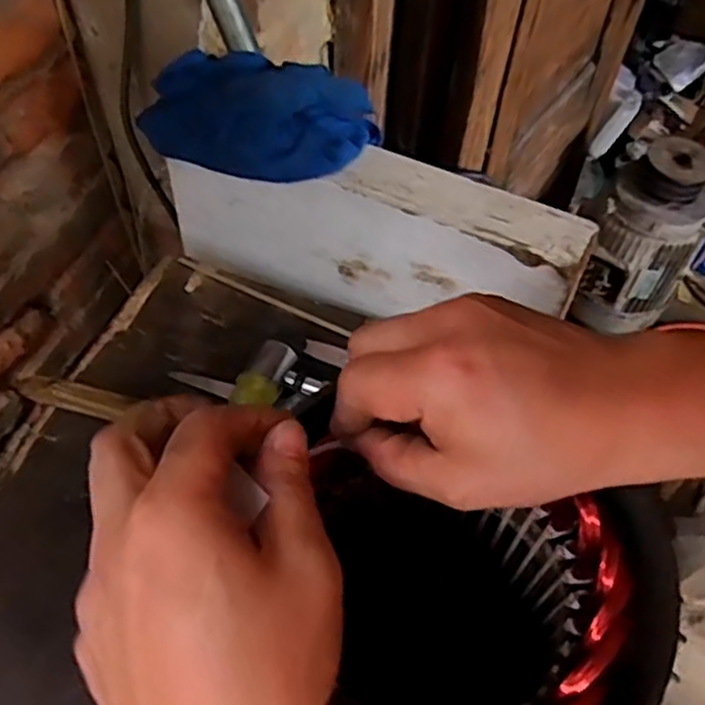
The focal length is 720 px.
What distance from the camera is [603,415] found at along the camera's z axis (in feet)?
0.819

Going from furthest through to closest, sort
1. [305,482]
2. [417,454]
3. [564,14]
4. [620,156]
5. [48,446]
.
[620,156] → [564,14] → [48,446] → [417,454] → [305,482]

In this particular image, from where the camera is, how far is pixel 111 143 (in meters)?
0.731

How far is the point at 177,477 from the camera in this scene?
21.4cm

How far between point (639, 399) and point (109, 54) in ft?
1.950

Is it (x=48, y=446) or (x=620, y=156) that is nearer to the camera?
(x=48, y=446)

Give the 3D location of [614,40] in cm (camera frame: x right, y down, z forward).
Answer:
(38.9, -46.4, 107.8)

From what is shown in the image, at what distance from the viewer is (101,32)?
2.108 feet

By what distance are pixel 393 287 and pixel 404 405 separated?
34.5cm

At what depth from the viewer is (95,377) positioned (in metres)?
0.548

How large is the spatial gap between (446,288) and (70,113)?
0.382m

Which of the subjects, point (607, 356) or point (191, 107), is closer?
point (607, 356)

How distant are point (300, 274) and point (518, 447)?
0.413 m

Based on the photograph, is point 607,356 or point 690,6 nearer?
point 607,356

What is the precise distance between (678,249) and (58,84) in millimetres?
978

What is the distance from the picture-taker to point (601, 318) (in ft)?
4.665

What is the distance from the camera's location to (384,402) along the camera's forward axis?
0.262 meters

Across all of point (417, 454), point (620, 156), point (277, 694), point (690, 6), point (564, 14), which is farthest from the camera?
point (620, 156)

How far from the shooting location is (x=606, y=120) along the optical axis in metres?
1.341

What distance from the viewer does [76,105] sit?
661 mm

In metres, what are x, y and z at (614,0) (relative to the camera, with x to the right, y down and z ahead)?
(0.356, -0.479, 0.987)

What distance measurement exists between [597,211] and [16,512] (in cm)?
102.2

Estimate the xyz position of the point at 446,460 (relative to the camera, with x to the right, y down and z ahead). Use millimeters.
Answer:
(34, 39, 263)
